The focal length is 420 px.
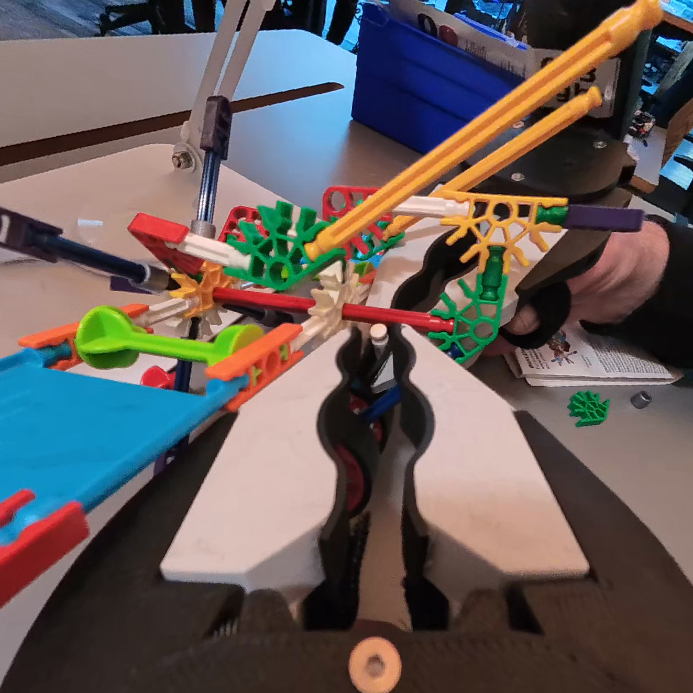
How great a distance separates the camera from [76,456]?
7.5 cm

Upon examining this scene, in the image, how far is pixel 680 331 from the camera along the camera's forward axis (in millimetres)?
279

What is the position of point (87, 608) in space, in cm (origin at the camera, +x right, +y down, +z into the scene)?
(-3.6, 3.7, 5.9)

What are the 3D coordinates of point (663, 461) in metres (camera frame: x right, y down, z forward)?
(0.201, 0.074, 0.246)

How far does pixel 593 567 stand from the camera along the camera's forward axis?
0.192 ft

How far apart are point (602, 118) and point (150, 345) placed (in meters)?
0.21

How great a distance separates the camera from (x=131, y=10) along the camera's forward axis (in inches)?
104.00

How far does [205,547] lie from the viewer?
2.61 inches

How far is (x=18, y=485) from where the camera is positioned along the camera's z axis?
69 millimetres

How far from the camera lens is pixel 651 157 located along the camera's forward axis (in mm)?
1604

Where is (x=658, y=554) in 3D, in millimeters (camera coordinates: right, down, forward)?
(48, 33, 59)

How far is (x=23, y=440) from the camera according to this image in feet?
0.26

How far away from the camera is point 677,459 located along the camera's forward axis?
0.25 m
